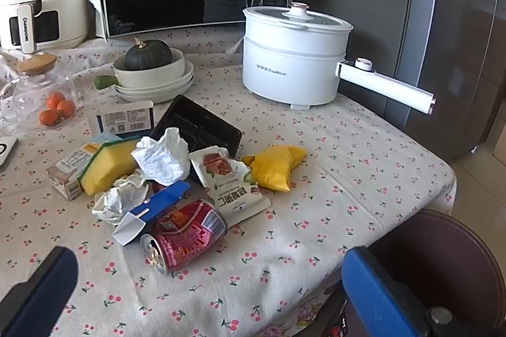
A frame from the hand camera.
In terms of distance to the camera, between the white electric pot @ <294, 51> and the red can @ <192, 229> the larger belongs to the white electric pot.
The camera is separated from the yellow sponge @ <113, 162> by 348 millimeters.
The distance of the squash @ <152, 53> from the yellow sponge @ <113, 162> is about 332 millimeters.
